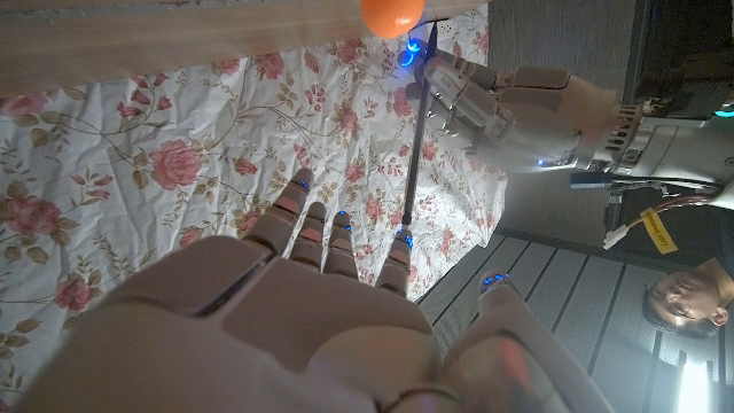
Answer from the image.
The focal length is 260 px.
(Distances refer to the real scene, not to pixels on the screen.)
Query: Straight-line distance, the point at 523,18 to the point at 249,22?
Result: 199.4 centimetres
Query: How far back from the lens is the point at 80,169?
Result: 40.5 centimetres
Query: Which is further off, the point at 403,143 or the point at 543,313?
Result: The point at 543,313
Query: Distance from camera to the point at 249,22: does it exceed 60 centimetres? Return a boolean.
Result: False
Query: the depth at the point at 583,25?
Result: 149.2 centimetres
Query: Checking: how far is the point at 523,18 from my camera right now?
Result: 167.5 centimetres
